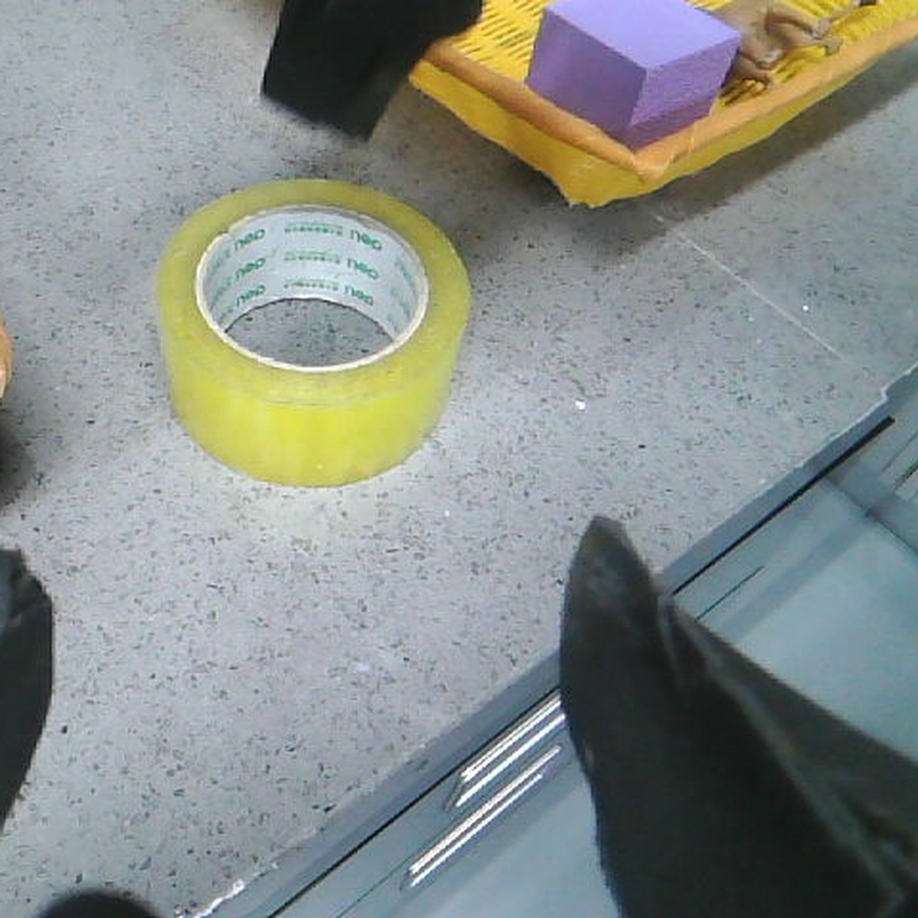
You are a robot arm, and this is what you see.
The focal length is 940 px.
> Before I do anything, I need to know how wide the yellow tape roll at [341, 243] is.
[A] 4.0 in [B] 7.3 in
A
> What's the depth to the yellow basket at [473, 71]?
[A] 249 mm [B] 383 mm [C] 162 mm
B
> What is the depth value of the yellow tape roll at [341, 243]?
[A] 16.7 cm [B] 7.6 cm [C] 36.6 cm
C
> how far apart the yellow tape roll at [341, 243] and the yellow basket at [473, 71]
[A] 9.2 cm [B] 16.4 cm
A
